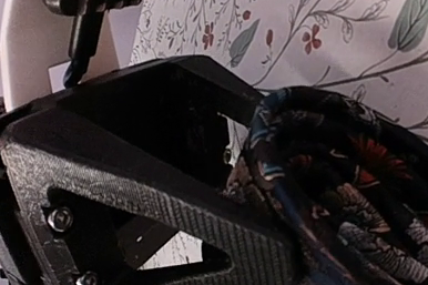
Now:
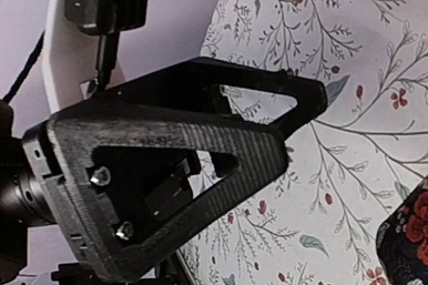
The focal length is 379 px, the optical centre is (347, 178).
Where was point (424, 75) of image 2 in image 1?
[341, 3]
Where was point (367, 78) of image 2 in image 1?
[278, 18]
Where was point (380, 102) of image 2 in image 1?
[291, 47]
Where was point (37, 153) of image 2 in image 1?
moved
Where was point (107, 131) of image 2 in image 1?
moved
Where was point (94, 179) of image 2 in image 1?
moved
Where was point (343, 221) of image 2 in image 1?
hidden
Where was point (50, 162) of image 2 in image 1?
moved
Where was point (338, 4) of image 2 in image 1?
out of view
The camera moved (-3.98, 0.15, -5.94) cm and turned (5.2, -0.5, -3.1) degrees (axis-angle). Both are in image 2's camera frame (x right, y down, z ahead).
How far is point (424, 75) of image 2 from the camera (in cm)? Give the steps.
Match in image 1: (341, 3)
Lens distortion: too large to triangulate
Depth by eye ≈ 19.9 cm
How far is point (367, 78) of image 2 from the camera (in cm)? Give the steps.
Match in image 1: (278, 18)
Lens distortion: too large to triangulate
Depth by eye ≈ 23.0 cm
